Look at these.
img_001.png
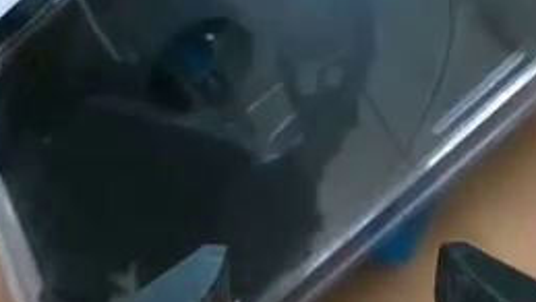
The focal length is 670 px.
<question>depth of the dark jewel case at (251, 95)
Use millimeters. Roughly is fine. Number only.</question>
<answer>160</answer>
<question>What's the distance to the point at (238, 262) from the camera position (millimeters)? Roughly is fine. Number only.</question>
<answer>137</answer>
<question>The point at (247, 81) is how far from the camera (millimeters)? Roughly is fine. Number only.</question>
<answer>162</answer>
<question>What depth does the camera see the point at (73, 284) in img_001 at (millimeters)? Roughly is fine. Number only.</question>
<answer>160</answer>
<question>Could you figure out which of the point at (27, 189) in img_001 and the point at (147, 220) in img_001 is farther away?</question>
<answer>point at (27, 189) in img_001</answer>
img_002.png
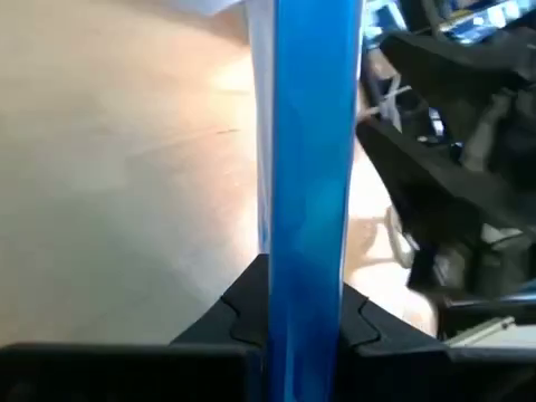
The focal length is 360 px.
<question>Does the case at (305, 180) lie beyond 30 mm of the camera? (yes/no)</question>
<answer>yes</answer>
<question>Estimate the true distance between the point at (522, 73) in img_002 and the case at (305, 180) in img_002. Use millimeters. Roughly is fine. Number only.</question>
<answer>225</answer>
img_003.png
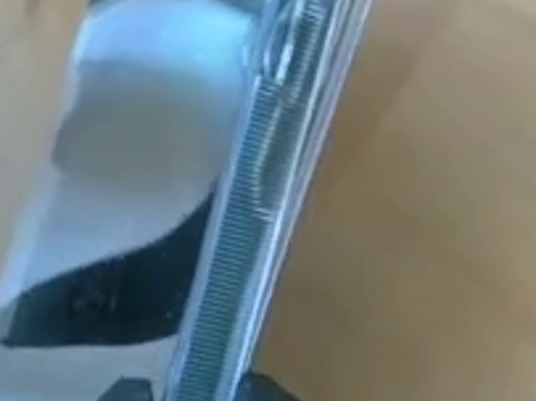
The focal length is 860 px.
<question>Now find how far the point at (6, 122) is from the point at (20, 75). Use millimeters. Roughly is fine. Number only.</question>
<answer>15</answer>
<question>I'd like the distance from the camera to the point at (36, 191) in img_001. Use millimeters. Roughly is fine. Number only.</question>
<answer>181</answer>
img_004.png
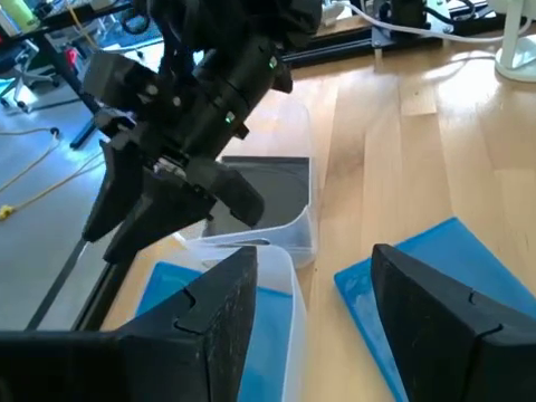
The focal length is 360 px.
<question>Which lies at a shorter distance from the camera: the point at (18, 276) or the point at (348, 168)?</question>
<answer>point at (348, 168)</answer>
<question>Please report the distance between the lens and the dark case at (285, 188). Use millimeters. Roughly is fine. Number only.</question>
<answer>472</answer>
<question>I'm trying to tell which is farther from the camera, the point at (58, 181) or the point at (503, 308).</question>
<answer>point at (58, 181)</answer>
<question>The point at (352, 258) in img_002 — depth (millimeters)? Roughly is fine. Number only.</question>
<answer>435</answer>
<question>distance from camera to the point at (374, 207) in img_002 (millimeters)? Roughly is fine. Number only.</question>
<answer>567</answer>
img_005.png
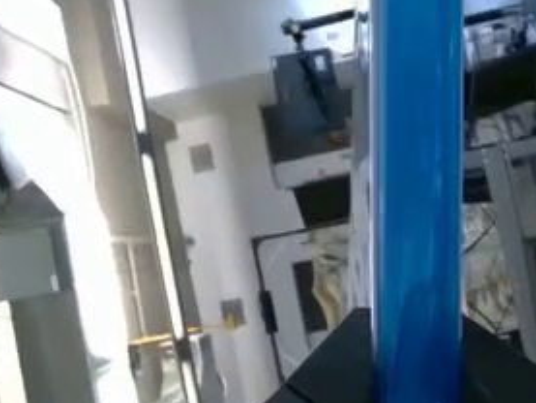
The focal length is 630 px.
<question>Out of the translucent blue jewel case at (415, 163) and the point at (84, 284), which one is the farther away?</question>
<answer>point at (84, 284)</answer>
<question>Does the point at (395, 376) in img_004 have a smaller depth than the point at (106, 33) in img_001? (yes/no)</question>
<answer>no</answer>
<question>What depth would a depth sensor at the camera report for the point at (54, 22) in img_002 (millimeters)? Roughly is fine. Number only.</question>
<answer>157</answer>
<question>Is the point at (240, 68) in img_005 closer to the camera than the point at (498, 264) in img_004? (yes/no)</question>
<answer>no</answer>
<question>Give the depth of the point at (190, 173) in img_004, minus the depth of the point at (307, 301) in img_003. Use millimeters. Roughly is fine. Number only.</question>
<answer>66</answer>
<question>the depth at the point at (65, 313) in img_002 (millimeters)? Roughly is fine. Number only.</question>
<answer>128</answer>
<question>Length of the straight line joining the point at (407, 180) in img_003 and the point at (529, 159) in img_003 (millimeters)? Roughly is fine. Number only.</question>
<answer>22</answer>
